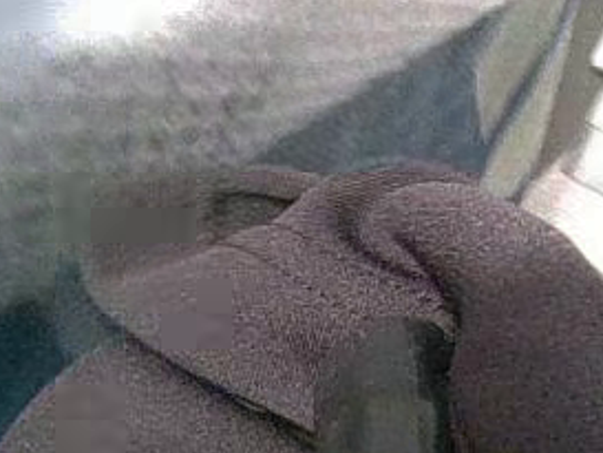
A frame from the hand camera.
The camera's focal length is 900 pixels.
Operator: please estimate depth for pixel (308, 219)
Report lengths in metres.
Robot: 0.11 meters
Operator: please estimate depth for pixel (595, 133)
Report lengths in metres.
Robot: 0.12 meters
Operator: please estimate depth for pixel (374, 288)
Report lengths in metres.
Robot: 0.10 meters
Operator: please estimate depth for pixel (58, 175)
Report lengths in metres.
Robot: 0.16 meters
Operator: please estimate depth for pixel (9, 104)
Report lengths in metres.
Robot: 0.14 meters
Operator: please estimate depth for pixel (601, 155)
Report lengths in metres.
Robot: 0.12 meters
